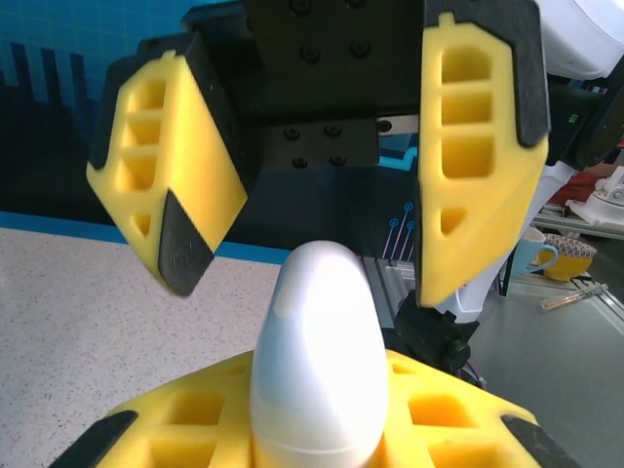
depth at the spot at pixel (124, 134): 101 millimetres.
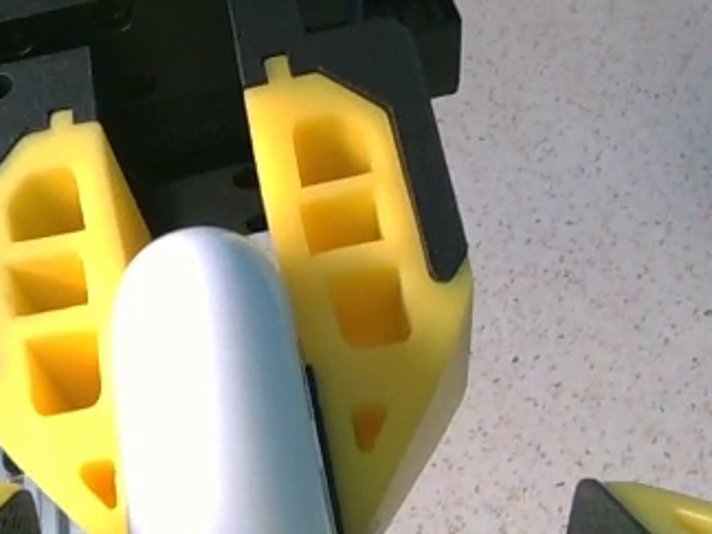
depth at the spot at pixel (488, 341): 505 millimetres.
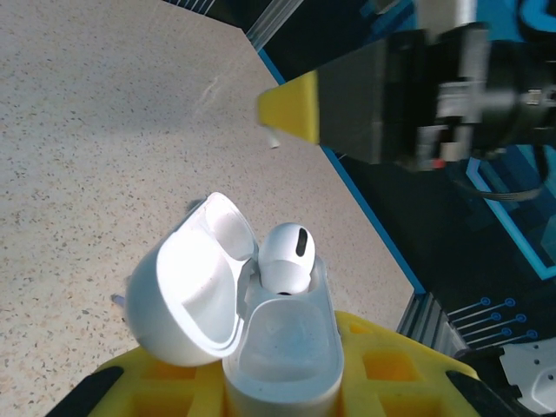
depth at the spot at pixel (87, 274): 274 millimetres.
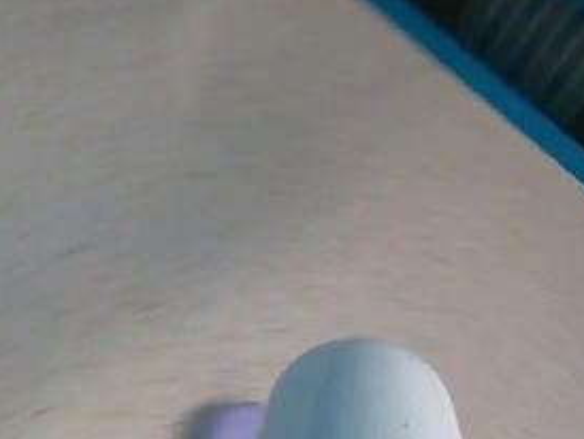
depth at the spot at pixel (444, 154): 602 millimetres.
